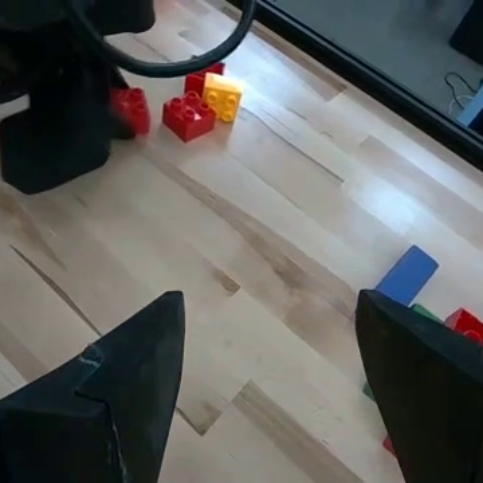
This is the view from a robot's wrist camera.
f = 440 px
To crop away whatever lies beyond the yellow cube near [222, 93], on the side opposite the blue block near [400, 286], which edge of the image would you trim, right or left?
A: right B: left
B
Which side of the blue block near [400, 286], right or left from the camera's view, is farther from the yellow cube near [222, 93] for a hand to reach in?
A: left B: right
B
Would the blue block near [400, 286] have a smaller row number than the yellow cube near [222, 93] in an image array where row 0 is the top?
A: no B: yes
A
